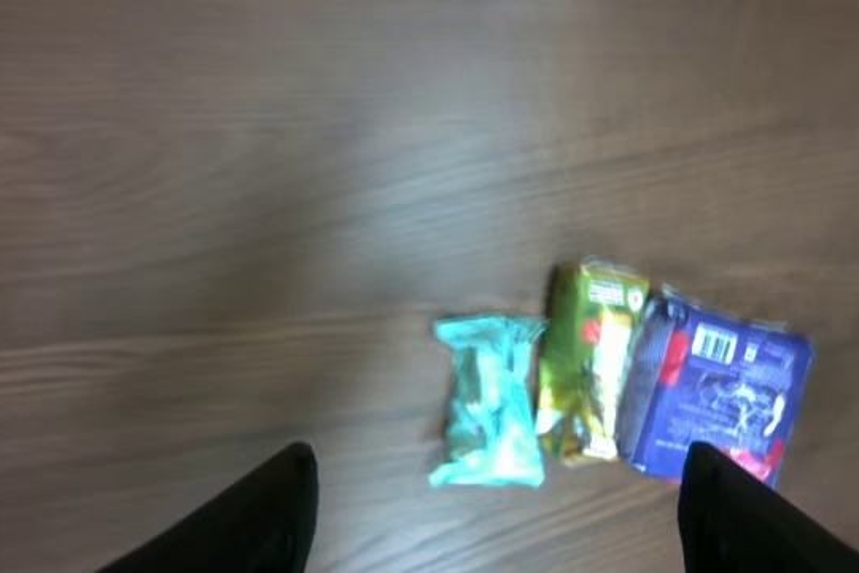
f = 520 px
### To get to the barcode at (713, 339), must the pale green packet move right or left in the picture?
right

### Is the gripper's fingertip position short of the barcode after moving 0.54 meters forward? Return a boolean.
false

